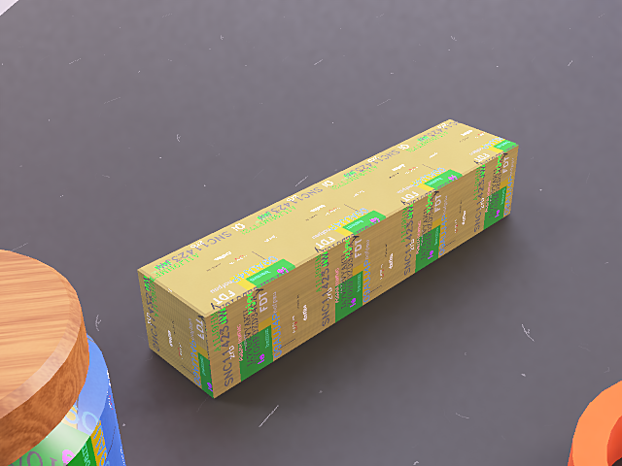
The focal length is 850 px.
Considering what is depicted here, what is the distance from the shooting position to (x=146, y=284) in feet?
1.031

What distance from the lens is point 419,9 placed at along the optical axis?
698 millimetres

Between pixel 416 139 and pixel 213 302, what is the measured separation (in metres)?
0.153

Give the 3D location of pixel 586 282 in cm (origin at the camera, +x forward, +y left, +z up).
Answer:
(36.8, -12.0, -2.2)

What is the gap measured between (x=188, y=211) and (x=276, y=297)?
12.8cm

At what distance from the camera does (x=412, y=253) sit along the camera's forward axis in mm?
368

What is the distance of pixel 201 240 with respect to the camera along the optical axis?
1.082ft

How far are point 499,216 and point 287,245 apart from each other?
0.431ft

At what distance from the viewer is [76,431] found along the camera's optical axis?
169 mm

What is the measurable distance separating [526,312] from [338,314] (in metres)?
0.078

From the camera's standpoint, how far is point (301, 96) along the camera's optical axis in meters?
0.547

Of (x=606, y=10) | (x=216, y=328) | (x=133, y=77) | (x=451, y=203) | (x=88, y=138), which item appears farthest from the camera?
(x=606, y=10)

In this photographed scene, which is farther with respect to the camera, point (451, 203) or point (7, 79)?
point (7, 79)

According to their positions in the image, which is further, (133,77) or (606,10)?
(606,10)

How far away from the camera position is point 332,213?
1.134 feet

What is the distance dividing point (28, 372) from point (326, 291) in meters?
0.186

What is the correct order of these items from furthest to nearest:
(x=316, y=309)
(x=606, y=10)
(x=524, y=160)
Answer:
(x=606, y=10) > (x=524, y=160) > (x=316, y=309)

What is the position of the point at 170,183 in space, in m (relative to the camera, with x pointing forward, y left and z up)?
(0.451, 0.075, 0.027)

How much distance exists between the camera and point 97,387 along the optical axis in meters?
0.180

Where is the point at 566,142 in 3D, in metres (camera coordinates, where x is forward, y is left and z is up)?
(0.485, -0.146, 0.052)

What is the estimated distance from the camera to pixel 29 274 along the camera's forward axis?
184 mm

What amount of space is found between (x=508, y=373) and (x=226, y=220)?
0.163m

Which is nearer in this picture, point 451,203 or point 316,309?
point 316,309
